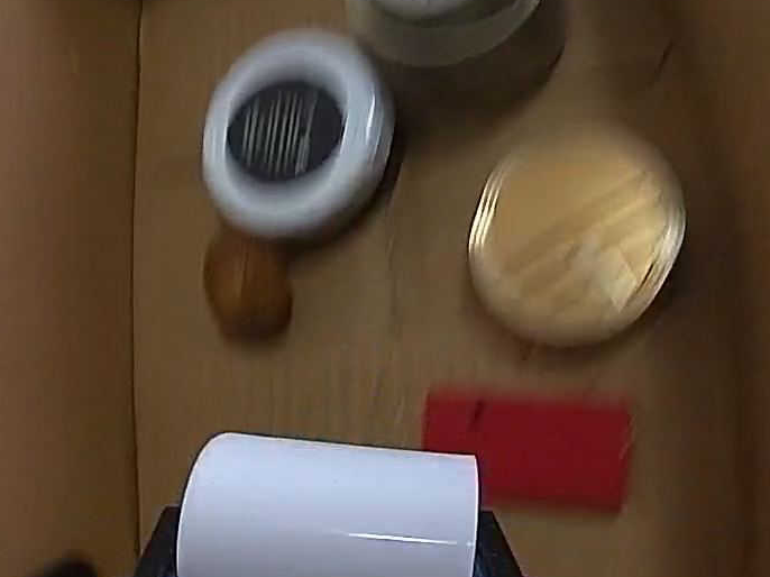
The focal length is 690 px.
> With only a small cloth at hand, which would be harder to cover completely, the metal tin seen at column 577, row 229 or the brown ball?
The metal tin.
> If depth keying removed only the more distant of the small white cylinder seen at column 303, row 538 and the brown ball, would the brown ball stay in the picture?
No.
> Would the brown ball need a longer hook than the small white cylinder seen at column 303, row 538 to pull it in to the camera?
Yes.
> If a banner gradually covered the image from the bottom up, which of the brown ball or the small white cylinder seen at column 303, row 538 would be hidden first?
The small white cylinder.
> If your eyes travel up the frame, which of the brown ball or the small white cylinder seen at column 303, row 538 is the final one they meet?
The brown ball.
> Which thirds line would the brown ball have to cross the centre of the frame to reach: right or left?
Right.
